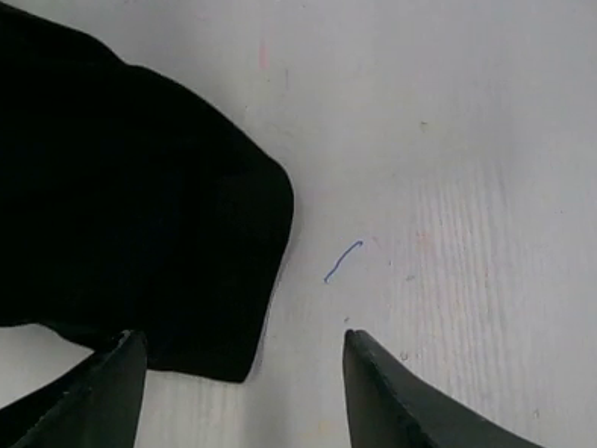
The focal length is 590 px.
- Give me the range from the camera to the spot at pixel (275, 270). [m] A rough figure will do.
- Somewhere near 0.25 m.
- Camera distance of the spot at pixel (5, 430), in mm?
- The depth is 82 mm.
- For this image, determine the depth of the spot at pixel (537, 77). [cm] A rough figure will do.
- Looks like 27 cm.
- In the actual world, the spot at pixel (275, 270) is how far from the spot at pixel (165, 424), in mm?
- The distance is about 77 mm.
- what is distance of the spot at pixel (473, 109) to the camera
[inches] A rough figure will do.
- I'd estimate 11 in.
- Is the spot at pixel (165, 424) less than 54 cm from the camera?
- yes
